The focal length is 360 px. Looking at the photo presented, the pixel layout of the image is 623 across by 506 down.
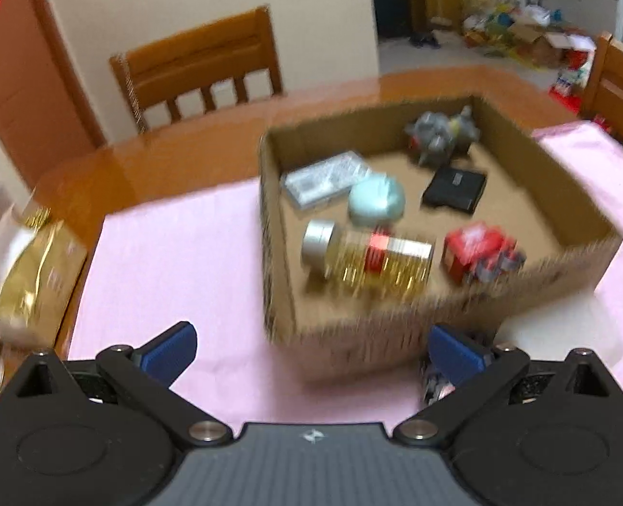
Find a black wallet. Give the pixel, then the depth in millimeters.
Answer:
[454, 189], 313 millimeters

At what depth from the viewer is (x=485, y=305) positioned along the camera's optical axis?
0.193 metres

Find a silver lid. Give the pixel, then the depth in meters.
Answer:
(319, 244), 0.251 meters

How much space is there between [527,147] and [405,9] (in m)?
3.898

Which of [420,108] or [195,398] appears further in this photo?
[420,108]

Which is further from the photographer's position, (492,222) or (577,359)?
(492,222)

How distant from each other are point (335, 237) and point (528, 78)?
2885 mm

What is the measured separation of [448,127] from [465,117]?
27 millimetres

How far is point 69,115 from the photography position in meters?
1.589

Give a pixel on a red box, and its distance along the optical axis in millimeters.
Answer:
(476,247), 244 millimeters

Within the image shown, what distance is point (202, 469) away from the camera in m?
0.049

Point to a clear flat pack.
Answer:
[324, 177]

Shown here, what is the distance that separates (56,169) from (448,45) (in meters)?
3.391

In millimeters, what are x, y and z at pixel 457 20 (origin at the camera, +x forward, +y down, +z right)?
(2928, -2410, 1522)

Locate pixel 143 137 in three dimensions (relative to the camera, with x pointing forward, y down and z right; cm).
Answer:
(57.5, -20.8, -30.6)

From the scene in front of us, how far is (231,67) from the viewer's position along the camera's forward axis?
0.728m

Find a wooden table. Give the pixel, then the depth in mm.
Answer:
(202, 134), 528 mm

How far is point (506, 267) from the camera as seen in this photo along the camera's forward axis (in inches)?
8.91

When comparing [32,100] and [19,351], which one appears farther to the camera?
[32,100]

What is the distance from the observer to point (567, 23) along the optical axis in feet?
9.283

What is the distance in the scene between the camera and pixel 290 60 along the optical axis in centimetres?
187.6

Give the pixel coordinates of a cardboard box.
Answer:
(279,225)

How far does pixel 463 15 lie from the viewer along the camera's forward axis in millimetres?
2874
